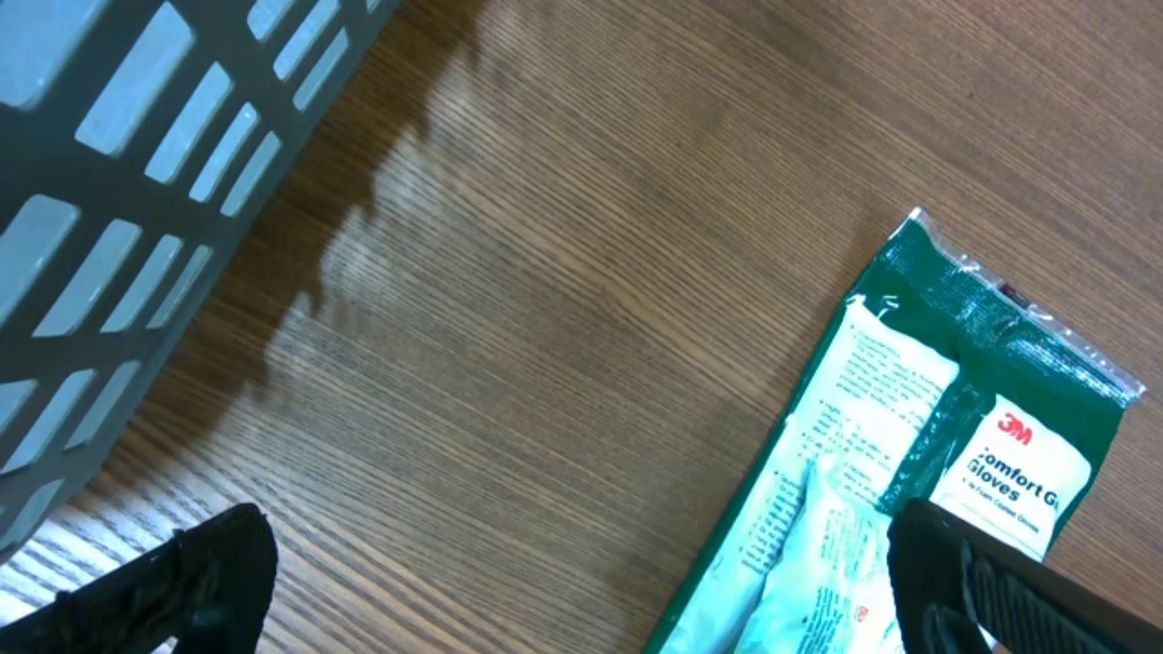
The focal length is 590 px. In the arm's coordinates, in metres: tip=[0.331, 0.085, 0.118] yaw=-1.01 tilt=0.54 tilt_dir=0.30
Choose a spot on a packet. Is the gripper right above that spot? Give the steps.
Packet: pixel (967, 402)
Spot straight below the gripper: (527, 438)
Offset right in the picture ~ 0.180 m
Offset up in the picture ~ 0.013 m
Picture right, in the arm's axes = (cos(yaw), sin(yaw)) = (cos(-1.01), sin(-1.01)) = (0.532, -0.847)
Picture up, in the arm's axes = (-sin(yaw), cos(yaw)) = (0.847, 0.532)
Move = offset right * picture right + offset up * picture up = 0.180 * (0.532, -0.847) + 0.013 * (0.847, 0.532) = (0.107, -0.146) m
Target = tip + move = (0.331, 0.085) + (0.107, -0.146) = (0.438, -0.061) m
Length of the move = sqrt(0.107**2 + (-0.146)**2) = 0.181 m
Lined up (within 0.02 m)? 0.181 >= 0.02, so no
